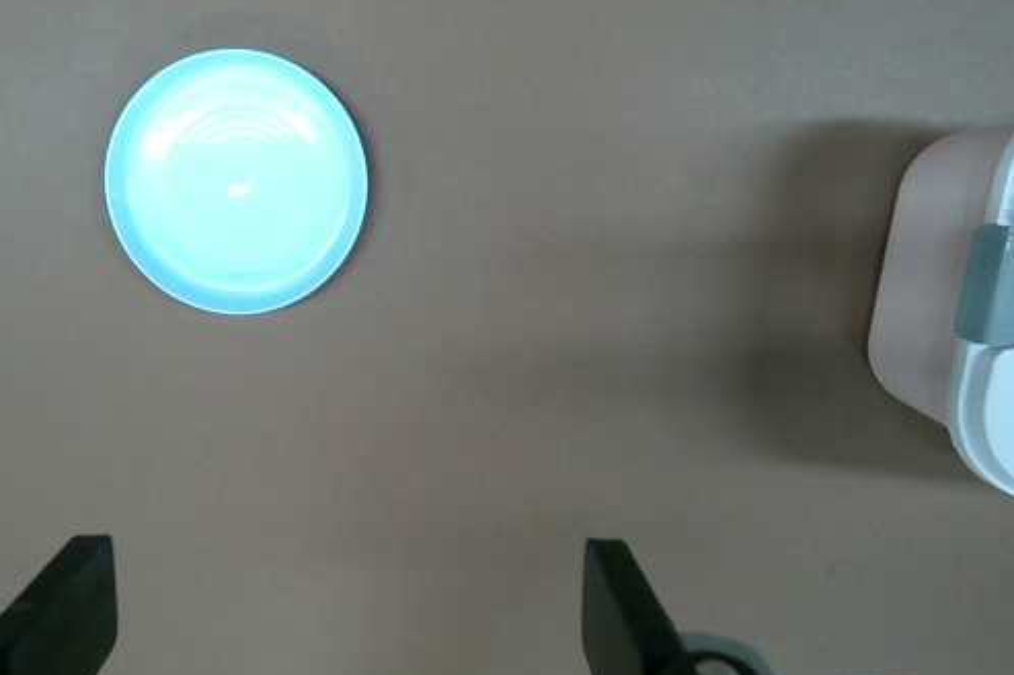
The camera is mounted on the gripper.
> Camera distance of the light blue plate (cm)? Roughly is fine. Just the number.
57
> The light blue plate less wide than 13 cm? (yes/no)
No
